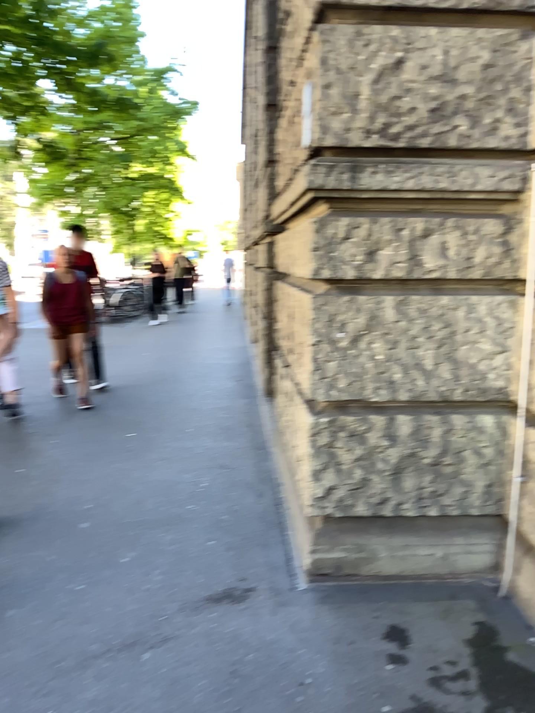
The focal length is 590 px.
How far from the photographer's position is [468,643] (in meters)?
2.17

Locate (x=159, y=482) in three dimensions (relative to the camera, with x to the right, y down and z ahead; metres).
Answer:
(-0.69, 0.80, 3.70)

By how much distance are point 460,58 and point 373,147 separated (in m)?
0.47

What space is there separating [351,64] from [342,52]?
2.0 inches

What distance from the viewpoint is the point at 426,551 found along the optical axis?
2605 millimetres

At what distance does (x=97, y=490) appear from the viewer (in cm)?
356

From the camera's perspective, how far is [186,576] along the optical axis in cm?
260

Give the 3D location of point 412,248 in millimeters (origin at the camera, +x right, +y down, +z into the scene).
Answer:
(576, -427, 2377)

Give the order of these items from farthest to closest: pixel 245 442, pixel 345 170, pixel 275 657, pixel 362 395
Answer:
pixel 245 442
pixel 362 395
pixel 345 170
pixel 275 657

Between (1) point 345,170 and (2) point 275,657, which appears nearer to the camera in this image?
(2) point 275,657

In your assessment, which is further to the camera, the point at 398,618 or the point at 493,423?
the point at 493,423

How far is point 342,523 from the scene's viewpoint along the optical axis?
2584mm

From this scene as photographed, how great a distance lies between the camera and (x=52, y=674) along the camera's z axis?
200 cm

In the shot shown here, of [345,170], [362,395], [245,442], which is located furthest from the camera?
[245,442]

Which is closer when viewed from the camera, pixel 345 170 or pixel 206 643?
pixel 206 643

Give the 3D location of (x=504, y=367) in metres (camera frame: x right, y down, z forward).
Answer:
(0.99, 0.06, 2.48)

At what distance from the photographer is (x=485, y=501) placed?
259 cm

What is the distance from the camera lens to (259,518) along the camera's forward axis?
3.19m

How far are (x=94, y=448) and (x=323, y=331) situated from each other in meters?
2.54

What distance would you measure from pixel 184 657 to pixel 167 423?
2.99 meters

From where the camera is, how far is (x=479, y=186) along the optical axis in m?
2.33

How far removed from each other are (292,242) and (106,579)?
5.42ft

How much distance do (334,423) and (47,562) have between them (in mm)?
1457
